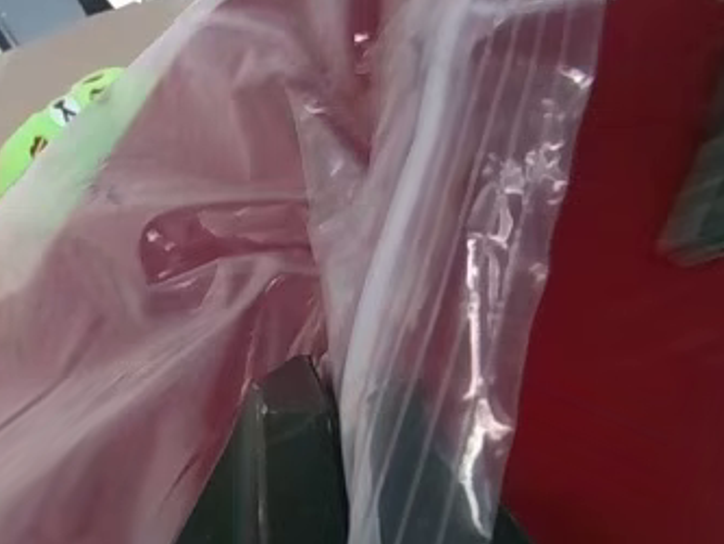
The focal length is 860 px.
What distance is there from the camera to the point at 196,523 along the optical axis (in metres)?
0.07

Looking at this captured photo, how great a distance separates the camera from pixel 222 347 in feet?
0.43

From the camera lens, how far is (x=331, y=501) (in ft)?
0.23

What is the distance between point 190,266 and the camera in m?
0.14

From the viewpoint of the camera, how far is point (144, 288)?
5.72 inches

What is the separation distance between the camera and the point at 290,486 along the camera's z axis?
6.9cm

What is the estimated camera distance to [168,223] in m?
0.15
